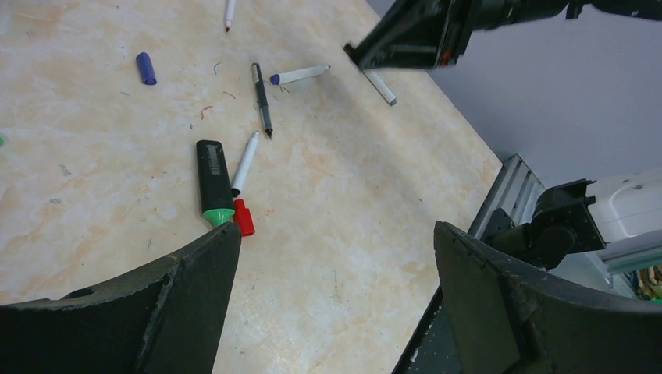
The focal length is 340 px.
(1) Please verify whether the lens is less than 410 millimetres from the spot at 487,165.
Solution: No
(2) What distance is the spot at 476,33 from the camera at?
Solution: Roughly 656 millimetres
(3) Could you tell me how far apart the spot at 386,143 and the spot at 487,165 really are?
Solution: Roughly 251 millimetres
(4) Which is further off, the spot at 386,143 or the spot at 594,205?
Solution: The spot at 386,143
